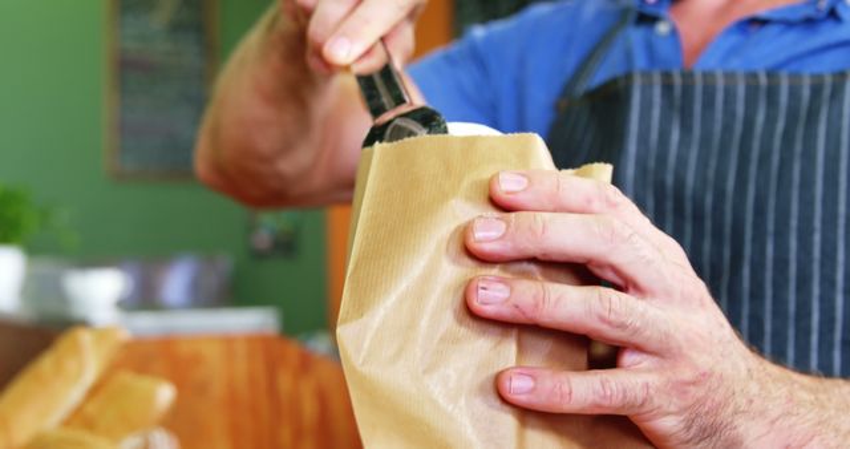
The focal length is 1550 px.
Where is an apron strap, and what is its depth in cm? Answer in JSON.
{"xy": [595, 59], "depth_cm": 98.7}
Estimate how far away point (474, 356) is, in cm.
65.4
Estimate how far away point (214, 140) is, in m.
1.071
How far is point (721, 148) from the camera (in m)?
0.912
